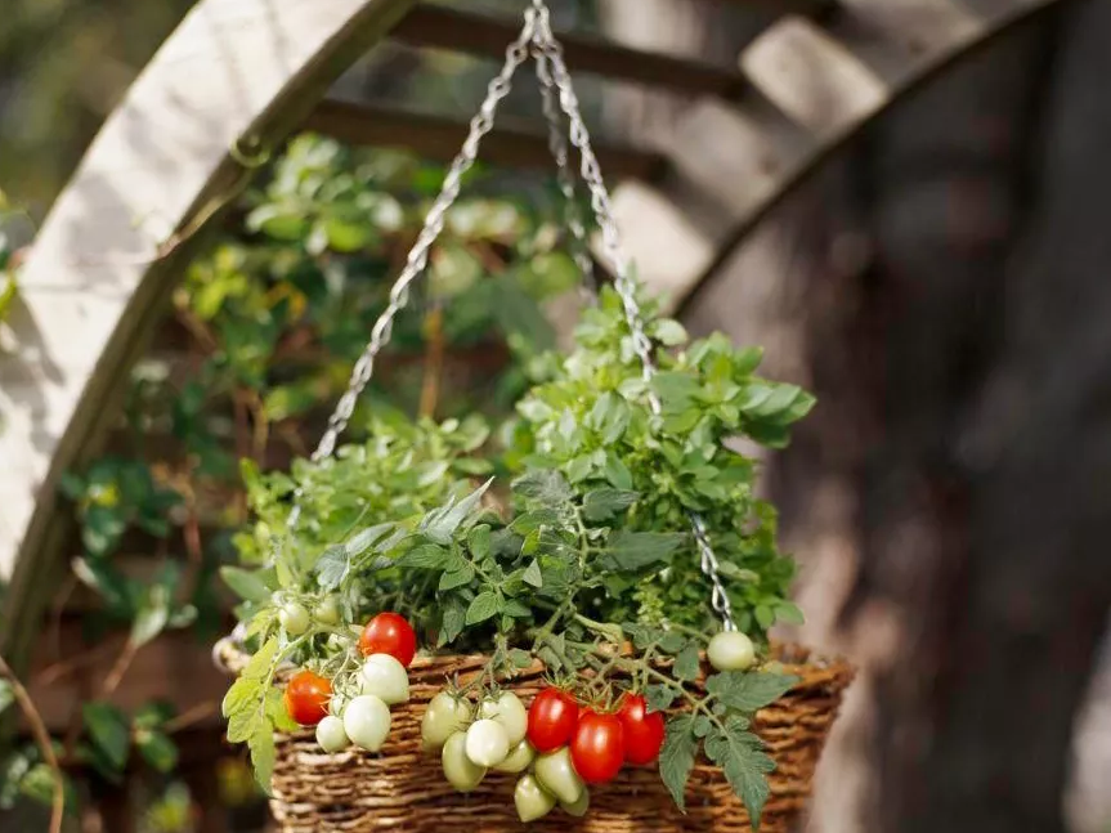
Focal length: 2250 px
camera-nearest of the wooden slat at pixel (452, 137) and the metal chain at pixel (618, 267): the metal chain
